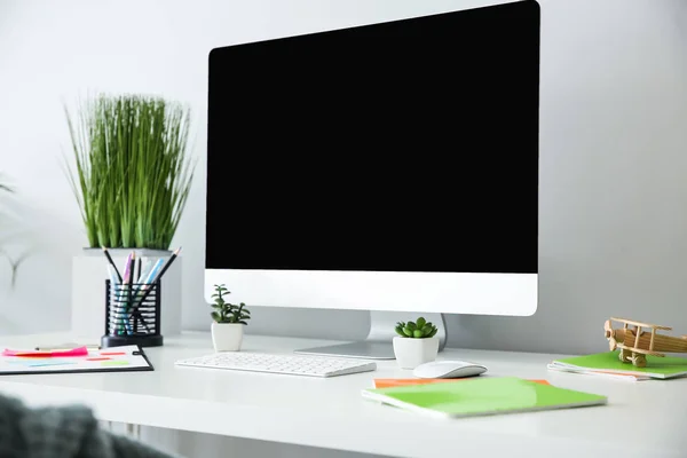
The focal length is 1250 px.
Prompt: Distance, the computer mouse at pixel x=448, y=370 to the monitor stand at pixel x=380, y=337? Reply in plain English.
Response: Straight-line distance, the computer mouse at pixel x=448, y=370 to the monitor stand at pixel x=380, y=337: 1.1 ft.

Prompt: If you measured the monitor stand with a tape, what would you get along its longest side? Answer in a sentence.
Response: The physical length of the monitor stand comes to roughly 0.7 ft.

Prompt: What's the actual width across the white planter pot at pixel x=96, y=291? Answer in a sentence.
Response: The true width of the white planter pot at pixel x=96, y=291 is 0.6 ft.

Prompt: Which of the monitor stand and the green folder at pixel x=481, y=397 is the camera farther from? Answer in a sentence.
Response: Between the monitor stand and the green folder at pixel x=481, y=397, the object deeper in the scene is the monitor stand.

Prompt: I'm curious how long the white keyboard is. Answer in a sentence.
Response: In the real world, the longest dimension of the white keyboard is about 0.8 ft.

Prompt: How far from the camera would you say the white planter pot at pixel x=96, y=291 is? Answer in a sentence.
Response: The range from the camera to the white planter pot at pixel x=96, y=291 is 6.6 ft.

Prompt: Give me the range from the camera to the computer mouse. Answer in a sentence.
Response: The distance between the lens and the computer mouse is 4.9 ft.

